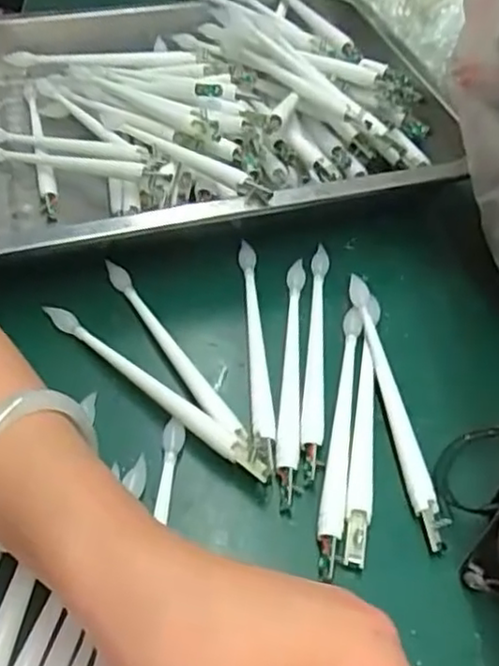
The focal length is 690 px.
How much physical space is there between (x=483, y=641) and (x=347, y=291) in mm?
192

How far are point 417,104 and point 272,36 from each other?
0.110m

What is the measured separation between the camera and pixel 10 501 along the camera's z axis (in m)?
0.225

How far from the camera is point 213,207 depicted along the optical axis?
381 mm

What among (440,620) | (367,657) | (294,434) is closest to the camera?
(367,657)

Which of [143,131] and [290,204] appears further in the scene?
[143,131]

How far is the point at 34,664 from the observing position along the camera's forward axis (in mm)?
261

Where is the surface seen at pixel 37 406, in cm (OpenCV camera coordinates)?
(-7.9, 2.7, 25.2)

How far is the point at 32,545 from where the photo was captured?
0.711ft

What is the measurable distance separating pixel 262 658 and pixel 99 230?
0.242m

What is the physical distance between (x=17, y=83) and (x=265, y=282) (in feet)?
0.838

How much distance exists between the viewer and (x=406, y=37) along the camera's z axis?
50.8cm

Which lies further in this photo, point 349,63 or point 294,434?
point 349,63

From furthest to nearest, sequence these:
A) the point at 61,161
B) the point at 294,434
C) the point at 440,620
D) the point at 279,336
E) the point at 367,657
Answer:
1. the point at 61,161
2. the point at 279,336
3. the point at 294,434
4. the point at 440,620
5. the point at 367,657

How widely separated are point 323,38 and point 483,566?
348mm

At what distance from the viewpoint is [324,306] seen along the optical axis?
1.331 feet

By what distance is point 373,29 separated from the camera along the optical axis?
20.76 inches

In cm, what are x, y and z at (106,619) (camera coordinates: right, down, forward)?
(-4.0, 8.0, 19.2)

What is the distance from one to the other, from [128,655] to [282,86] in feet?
1.252

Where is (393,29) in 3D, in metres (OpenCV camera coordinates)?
(0.107, -0.226, 0.517)

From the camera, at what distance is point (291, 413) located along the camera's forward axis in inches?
13.64

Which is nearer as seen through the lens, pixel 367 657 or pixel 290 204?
pixel 367 657

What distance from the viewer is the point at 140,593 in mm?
192
